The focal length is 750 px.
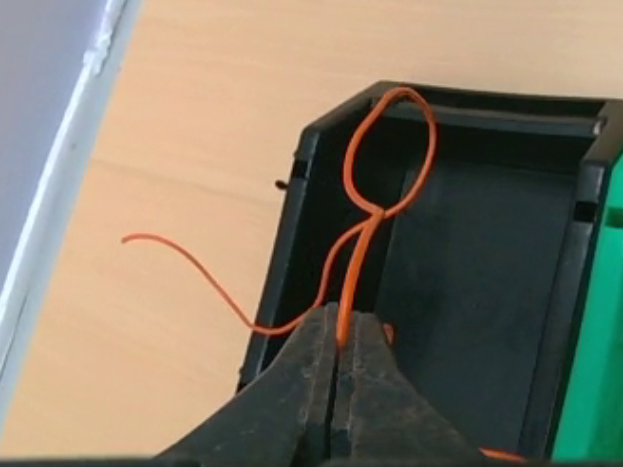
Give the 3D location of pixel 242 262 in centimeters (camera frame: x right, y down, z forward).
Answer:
(-3.6, 1.5, 39.4)

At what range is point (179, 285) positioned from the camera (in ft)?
1.350

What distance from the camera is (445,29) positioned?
0.361 m

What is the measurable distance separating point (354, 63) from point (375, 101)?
0.076m

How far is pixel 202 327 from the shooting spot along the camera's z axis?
1.307 ft

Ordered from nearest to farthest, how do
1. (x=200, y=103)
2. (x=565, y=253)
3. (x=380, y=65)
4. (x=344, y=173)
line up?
(x=565, y=253) < (x=344, y=173) < (x=380, y=65) < (x=200, y=103)

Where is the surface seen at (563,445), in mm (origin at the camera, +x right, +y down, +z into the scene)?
(78, 65, 223)

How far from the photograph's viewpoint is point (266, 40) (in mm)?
416

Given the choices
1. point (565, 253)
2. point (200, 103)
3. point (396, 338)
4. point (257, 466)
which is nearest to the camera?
point (257, 466)

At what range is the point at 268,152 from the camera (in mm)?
399

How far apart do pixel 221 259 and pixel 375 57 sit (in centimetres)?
13.2

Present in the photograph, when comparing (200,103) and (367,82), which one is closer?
(367,82)

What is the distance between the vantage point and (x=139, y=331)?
42.0 cm

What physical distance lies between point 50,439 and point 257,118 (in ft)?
0.719

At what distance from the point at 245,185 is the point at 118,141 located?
102mm

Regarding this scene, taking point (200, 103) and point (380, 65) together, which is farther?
point (200, 103)

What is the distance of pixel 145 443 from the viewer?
0.402m

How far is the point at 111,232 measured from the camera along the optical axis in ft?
1.461

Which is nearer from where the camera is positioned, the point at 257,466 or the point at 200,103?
the point at 257,466

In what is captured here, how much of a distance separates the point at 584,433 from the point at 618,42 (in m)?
0.182

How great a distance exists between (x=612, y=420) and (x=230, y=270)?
8.53 inches

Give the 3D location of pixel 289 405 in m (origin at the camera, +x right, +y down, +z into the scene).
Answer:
(-0.003, 0.022, 0.095)

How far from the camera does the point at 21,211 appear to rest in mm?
482
